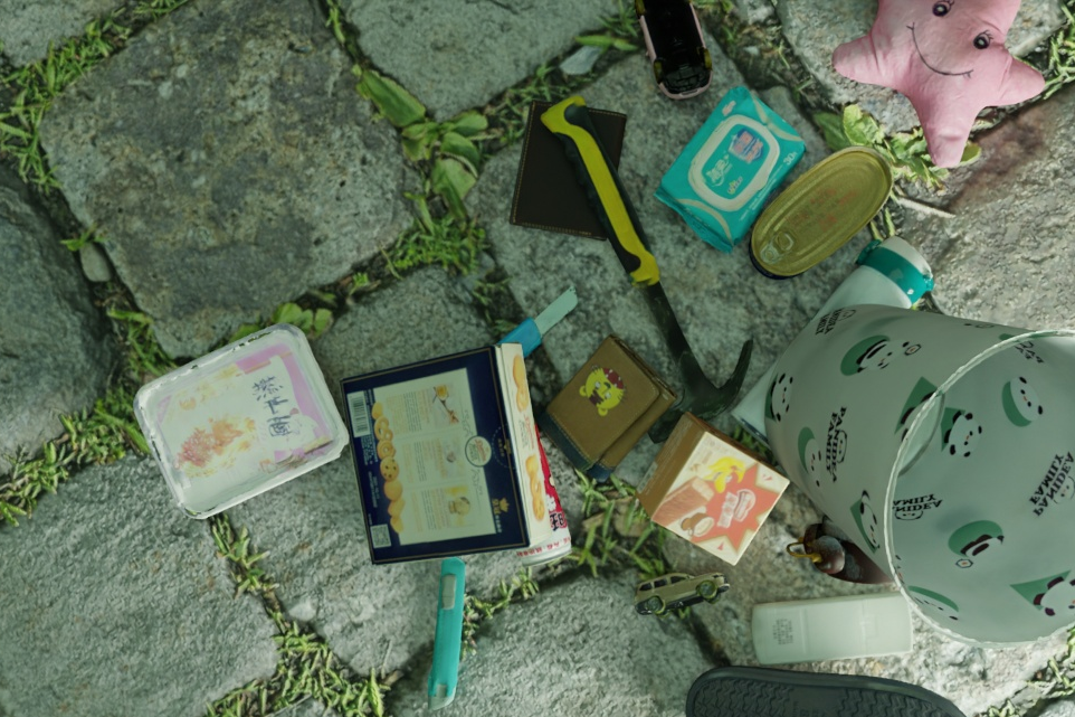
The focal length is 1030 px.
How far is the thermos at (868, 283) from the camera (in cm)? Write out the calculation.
Edge pixels: (741, 426), (917, 250)
Actual size across the view ≈ 22.9 cm
Size in pixels = √((917 − 741)² + (426 − 250)²) = 249 px
Distance = focal length × actual size / size in pixels = 1030 × 22.9 / 249 = 94.7 cm
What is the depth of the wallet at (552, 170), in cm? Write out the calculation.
Edge pixels: (591, 108), (567, 235)
Actual size across the view ≈ 12.3 cm
Size in pixels = √((591 − 567)² + (235 − 108)²) = 129 px
Distance = focal length × actual size / size in pixels = 1030 × 12.3 / 129 = 98.2 cm
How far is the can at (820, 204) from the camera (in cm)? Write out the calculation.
Edge pixels: (753, 265), (885, 159)
Actual size across the view ≈ 15.7 cm
Size in pixels = √((885 − 753)² + (265 − 159)²) = 169 px
Distance = focal length × actual size / size in pixels = 1030 × 15.7 / 169 = 95.7 cm
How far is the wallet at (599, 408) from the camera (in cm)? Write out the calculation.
Edge pixels: (646, 363), (565, 455)
Actual size across the view ≈ 11.3 cm
Size in pixels = √((646 − 565)² + (455 − 363)²) = 123 px
Distance = focal length × actual size / size in pixels = 1030 × 11.3 / 123 = 94.6 cm
